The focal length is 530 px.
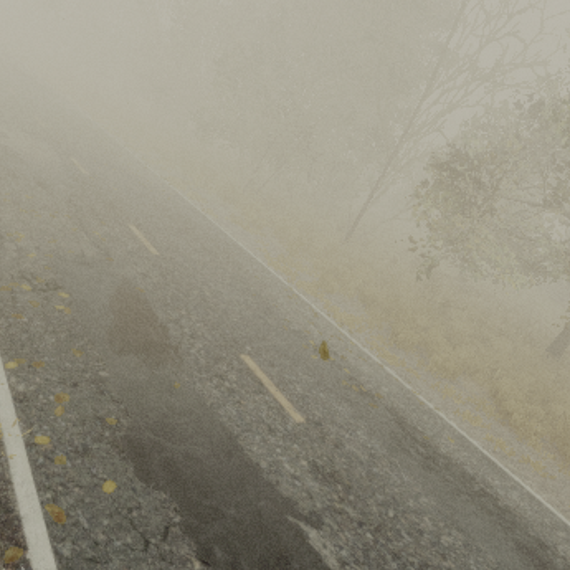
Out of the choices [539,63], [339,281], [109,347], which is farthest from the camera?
[539,63]

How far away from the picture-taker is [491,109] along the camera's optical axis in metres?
18.0

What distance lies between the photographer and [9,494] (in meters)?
4.02

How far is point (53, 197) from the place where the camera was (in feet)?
35.7

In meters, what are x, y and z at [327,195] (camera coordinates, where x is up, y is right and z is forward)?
(4.07, 1.77, 25.01)

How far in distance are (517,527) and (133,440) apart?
198 inches

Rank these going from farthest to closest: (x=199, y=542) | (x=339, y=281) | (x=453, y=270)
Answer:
(x=453, y=270)
(x=339, y=281)
(x=199, y=542)

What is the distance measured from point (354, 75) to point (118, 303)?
17.0 metres

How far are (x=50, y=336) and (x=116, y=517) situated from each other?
280cm

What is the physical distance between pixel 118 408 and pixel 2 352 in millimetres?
1497

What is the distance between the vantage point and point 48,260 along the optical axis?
807cm

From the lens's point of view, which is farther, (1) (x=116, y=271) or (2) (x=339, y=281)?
(2) (x=339, y=281)

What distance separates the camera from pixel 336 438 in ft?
22.9

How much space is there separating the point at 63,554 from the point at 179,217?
35.6 feet

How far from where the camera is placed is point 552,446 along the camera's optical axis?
11.0 meters

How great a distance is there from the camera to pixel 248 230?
16.7 meters

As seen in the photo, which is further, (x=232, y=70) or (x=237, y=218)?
(x=232, y=70)

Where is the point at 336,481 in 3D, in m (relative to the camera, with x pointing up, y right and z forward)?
(-2.23, 0.54, 6.11)

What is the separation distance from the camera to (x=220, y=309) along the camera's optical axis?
362 inches

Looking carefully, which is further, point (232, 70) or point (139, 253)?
point (232, 70)

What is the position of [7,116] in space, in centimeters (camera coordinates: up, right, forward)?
(554, -910, 1618)

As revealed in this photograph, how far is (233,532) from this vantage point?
470 cm
